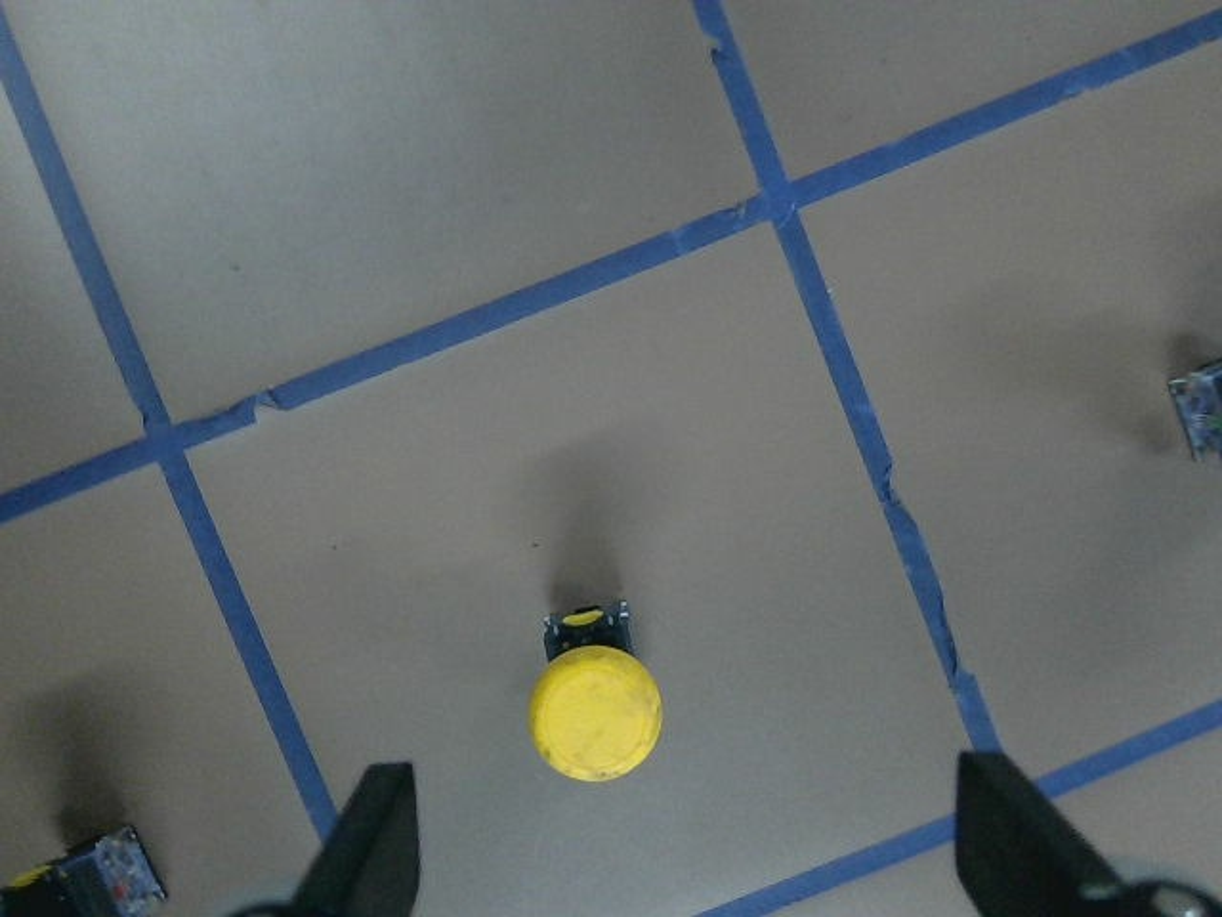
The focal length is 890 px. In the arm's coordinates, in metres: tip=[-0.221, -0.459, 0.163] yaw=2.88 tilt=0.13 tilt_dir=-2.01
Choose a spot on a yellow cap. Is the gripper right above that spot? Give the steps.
Yellow cap: pixel (596, 705)
Spot straight below the gripper: (640, 622)
Offset right in the picture ≈ -0.017 m
Offset up in the picture ≈ -0.012 m
Picture right, in the arm's axes = (cos(yaw), sin(yaw)) = (cos(2.88), sin(2.88)) = (-0.966, 0.259)
Picture up, in the arm's axes = (-sin(yaw), cos(yaw)) = (-0.259, -0.966)
Move = offset right * picture right + offset up * picture up = -0.017 * (-0.966, 0.259) + (-0.012) * (-0.259, -0.966) = (0.020, 0.007) m
New position = tip + move = (-0.221, -0.459) + (0.020, 0.007) = (-0.201, -0.452) m
Length of the move = sqrt(0.020^2 + 0.007^2) = 0.021 m
Lined up (within 0.02 m)? 0.021 >= 0.02, so no
